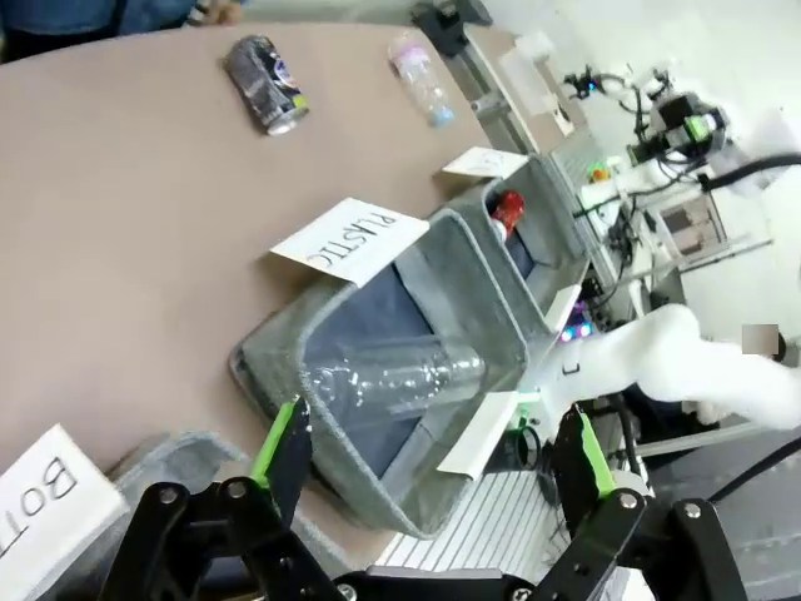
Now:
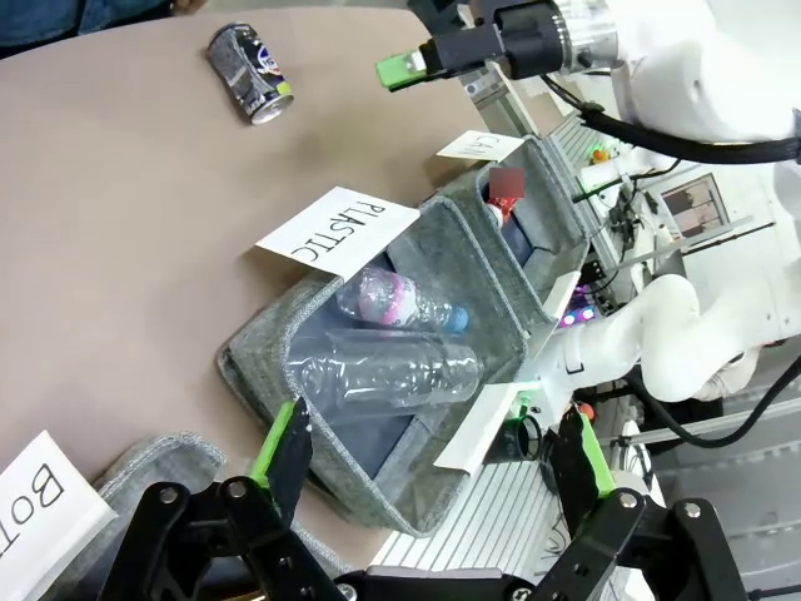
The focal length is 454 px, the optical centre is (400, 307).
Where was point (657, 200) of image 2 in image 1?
[656, 219]
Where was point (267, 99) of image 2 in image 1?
[283, 111]
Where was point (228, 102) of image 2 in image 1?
[245, 112]
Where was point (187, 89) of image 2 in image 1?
[205, 98]
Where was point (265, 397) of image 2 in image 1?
[278, 398]
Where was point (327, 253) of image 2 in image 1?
[340, 260]
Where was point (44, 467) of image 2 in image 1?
[56, 460]
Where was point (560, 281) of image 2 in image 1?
[560, 294]
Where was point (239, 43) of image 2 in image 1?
[257, 55]
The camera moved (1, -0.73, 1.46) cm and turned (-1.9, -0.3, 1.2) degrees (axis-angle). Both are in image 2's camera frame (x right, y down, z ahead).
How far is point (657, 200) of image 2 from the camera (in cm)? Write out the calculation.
Same point in image 1: (656, 219)
Lens distortion: too large to triangulate
Estimated depth: about 218.9 cm
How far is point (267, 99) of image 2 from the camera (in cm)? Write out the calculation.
Same point in image 1: (283, 111)
Lens distortion: too large to triangulate
Estimated depth: about 41.2 cm
